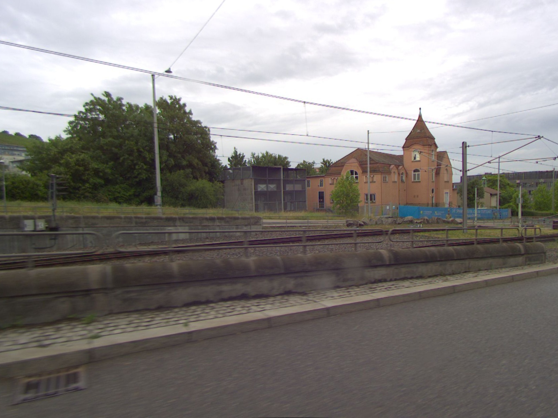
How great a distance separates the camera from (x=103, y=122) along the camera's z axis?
1665 inches

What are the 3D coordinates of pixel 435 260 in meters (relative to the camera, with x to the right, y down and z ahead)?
(3.39, 1.07, 7.30)

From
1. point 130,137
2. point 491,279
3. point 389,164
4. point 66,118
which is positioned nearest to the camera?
point 491,279

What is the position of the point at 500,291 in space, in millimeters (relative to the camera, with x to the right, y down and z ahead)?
(4226, 1511, 6360)

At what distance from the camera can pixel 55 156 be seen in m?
38.9

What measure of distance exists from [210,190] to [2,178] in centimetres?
2014

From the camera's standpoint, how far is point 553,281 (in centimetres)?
726

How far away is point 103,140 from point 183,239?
28843mm

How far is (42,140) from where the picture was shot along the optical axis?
39.5 metres

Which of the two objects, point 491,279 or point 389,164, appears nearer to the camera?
point 491,279

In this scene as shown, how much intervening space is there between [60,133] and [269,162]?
32.0 meters

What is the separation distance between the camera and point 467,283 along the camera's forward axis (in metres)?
6.71

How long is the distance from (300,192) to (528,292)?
53461 mm

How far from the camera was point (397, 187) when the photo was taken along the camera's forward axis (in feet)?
207

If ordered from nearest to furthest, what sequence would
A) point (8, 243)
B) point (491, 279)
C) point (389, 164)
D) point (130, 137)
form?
point (491, 279) → point (8, 243) → point (130, 137) → point (389, 164)

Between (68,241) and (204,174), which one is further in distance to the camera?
(204,174)

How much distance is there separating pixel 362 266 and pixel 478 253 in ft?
11.9

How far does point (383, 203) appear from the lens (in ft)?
192

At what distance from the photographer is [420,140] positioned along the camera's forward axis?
63574mm

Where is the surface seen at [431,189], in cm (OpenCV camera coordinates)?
(2962, -361, 6540)

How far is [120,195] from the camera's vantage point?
40.5m

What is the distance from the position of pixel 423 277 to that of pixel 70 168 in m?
41.0

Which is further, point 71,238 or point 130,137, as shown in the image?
point 130,137
